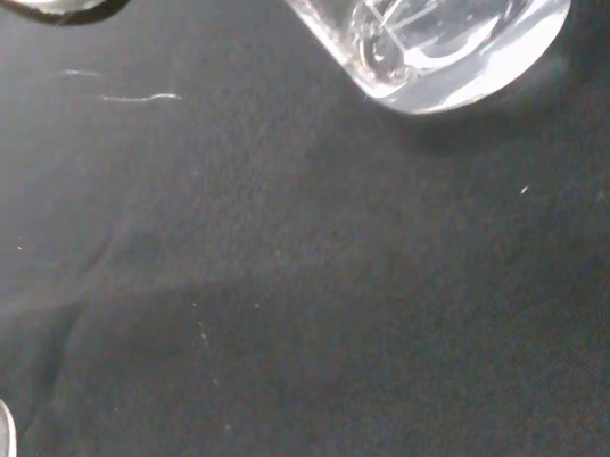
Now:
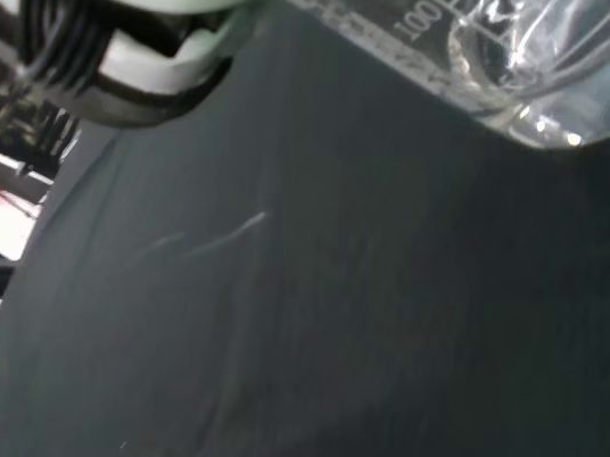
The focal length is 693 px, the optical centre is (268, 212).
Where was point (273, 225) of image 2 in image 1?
[181, 107]
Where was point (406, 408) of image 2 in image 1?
[252, 288]
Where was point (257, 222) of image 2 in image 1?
[167, 98]
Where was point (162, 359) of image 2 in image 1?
[62, 189]
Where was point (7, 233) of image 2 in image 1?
out of view
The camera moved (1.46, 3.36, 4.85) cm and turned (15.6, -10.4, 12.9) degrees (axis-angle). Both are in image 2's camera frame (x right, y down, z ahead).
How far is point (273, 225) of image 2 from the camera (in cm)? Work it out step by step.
In image 1: (181, 107)
Lens distortion: small
With the camera's turn undone = (181, 107) rotated by (-15.6, 10.4, -12.9) degrees = (307, 304)
Disparity in y = 304 - 225 = 79 px
Pixels from centre = 304 - 212 = 92 px
Depth = (focal length * move down - pixels from centre * move ahead) / disparity = (693 * 3.36 - 92 * 4.85) / 79 = (2328.48 - 446.2) / 79 = 1882.28 / 79 = 23.8 cm
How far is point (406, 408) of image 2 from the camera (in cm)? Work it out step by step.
In image 1: (252, 288)
Lens distortion: small
With the camera's turn undone = (252, 288) rotated by (-15.6, 10.4, -12.9) degrees = (423, 479)
Disparity in y = 479 - 408 = 71 px
Pixels from centre = 479 - 212 = 267 px
Depth = (focal length * move down - pixels from centre * move ahead) / disparity = (693 * 3.36 - 267 * 4.85) / 71 = (2328.48 - 1294.95) / 71 = 1033.53 / 71 = 14.6 cm
